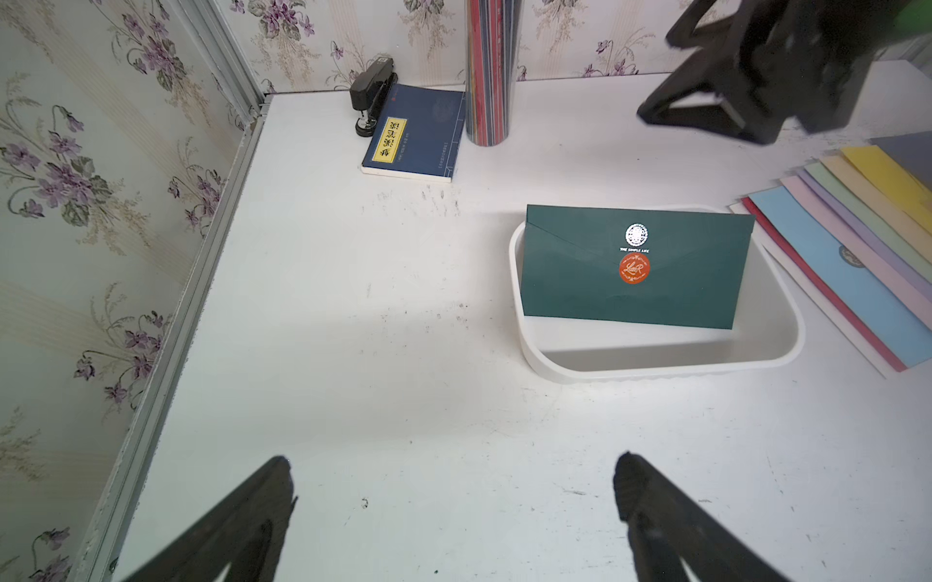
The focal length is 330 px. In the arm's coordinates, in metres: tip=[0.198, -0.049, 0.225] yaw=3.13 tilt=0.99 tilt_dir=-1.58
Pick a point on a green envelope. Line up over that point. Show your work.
Green envelope: pixel (613, 263)
Where the gripper would land: (462, 483)
Error right in the image ≈ 0.146 m
Error up in the image ≈ 0.171 m
Image right, in the arm's axes = (cos(yaw), sin(yaw)) = (cos(3.13), sin(3.13)) = (-1.000, 0.012)
Image up, in the arm's axes = (-sin(yaw), cos(yaw)) = (-0.012, -1.000)
Move = error right × image right + error up × image up = 0.146 × (-1.000, 0.012) + 0.171 × (-0.012, -1.000) = (-0.148, -0.169) m
New position = tip + move = (0.198, -0.049) + (-0.148, -0.169) = (0.050, -0.218) m
Length of the move = √((-0.148)² + (-0.169)²) = 0.225 m
Already lined up (within 0.02 m)? 0.225 ≥ 0.02, so no
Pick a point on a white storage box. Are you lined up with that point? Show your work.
White storage box: pixel (574, 350)
Where the gripper would land: (462, 483)
Error right in the image ≈ 0.115 m
Error up in the image ≈ 0.110 m
Image right, in the arm's axes = (cos(yaw), sin(yaw)) = (cos(3.13), sin(3.13)) = (-1.000, 0.012)
Image up, in the arm's axes = (-sin(yaw), cos(yaw)) = (-0.012, -1.000)
Move = error right × image right + error up × image up = 0.115 × (-1.000, 0.012) + 0.110 × (-0.012, -1.000) = (-0.116, -0.109) m
New position = tip + move = (0.198, -0.049) + (-0.116, -0.109) = (0.082, -0.158) m
Length of the move = √((-0.116)² + (-0.109)²) = 0.159 m
Lined up (within 0.02 m)? 0.159 ≥ 0.02, so no
